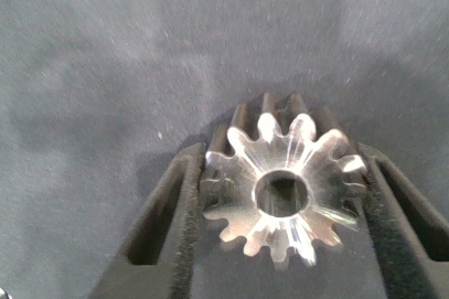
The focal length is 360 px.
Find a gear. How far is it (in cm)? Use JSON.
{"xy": [282, 187], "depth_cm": 10.8}
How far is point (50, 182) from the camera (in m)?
0.146
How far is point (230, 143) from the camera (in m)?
0.107
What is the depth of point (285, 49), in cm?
11.9
